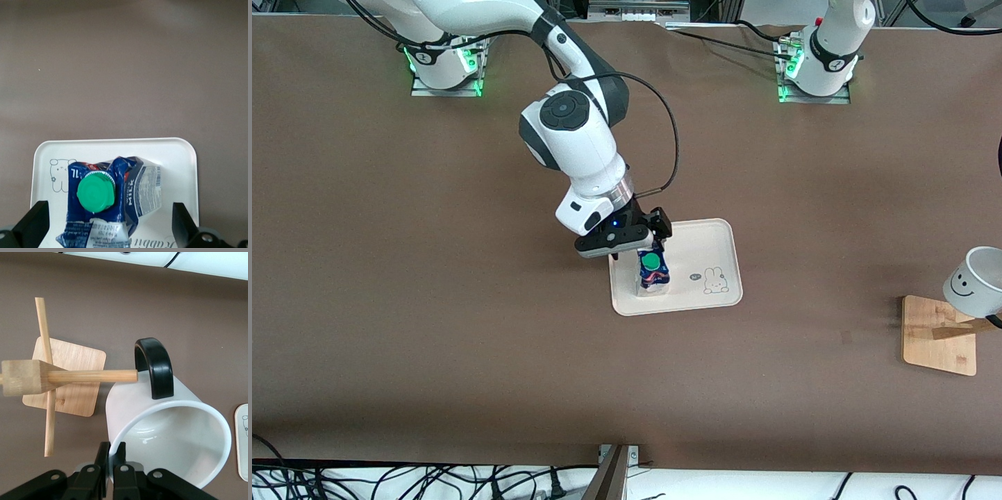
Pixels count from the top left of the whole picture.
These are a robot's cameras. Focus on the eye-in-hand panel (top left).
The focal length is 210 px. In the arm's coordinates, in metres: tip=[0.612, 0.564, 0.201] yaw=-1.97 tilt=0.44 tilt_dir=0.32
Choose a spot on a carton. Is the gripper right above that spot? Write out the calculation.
Carton: pixel (109, 217)
Spot straight below the gripper: (116, 205)
Gap right in the image ≈ -0.006 m
Gap up in the image ≈ -0.009 m
Image right, in the arm's axes = (cos(yaw), sin(yaw)) = (cos(-1.97), sin(-1.97)) = (-0.389, -0.921)
Image up, in the arm's axes = (-sin(yaw), cos(yaw)) = (0.921, -0.389)
Move = gap right * image right + gap up * image up = -0.006 * (-0.389, -0.921) + (-0.009) * (0.921, -0.389) = (-0.006, 0.009) m
Target = tip + move = (0.612, 0.564) + (-0.006, 0.009) = (0.606, 0.573) m
Distance to move = sqrt((-0.006)^2 + 0.009^2) = 0.011 m
Lined up (within 0.02 m)? 0.011 < 0.02, so yes
